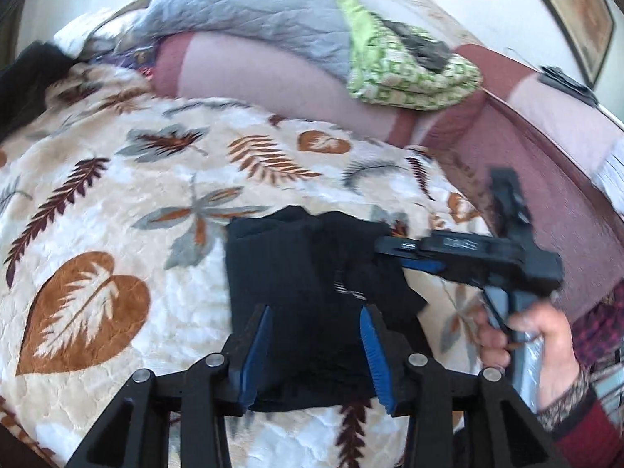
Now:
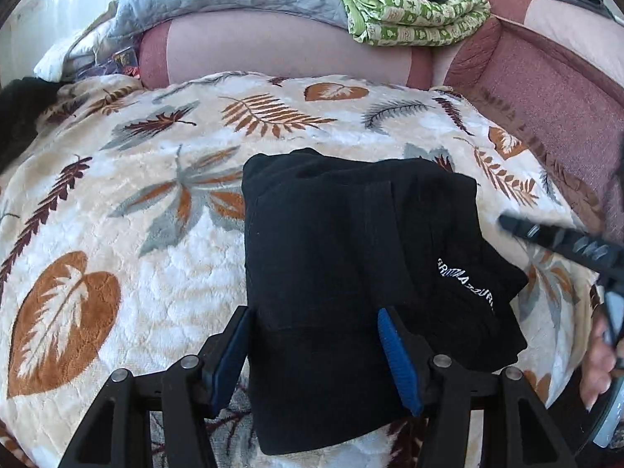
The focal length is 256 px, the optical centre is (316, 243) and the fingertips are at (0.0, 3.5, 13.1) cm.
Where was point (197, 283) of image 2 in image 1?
[215, 297]
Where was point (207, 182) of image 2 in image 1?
[218, 216]
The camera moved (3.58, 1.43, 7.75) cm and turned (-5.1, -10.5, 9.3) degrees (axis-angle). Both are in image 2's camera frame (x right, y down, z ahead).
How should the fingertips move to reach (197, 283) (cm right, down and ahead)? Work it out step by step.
Match in image 1: (215, 297)
Lens distortion: small
With the camera's turn undone = (215, 297) rotated by (5.1, 10.5, -9.3) degrees = (275, 282)
Disparity in x = 275 - 197 = 78 px
Pixels from centre = 275 - 316 = -41 px
Depth = (focal length * move right - pixels from centre * move ahead) / disparity = (256 * 3.58 - (-41) * 7.75) / 78 = (916.48 - (-317.75)) / 78 = 1234.23 / 78 = 15.8 cm
Right of the camera: about -8.0 cm
Down from the camera: about 2.7 cm
Offset = (right, down, depth) - fingertips = (-8.0, 2.7, 15.8) - (0.0, 3.5, 13.1) = (-8.0, -0.8, 2.7) cm
Between the fingers? no
